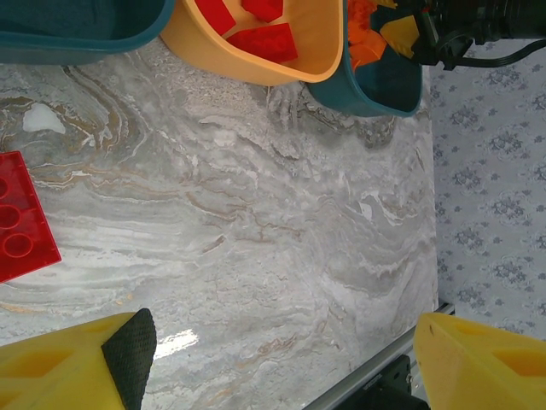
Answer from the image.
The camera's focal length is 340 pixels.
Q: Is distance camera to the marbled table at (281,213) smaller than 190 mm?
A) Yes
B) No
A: B)
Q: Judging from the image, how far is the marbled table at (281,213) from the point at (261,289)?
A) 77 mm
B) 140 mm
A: A)
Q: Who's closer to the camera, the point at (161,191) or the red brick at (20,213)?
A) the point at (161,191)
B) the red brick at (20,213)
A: B)
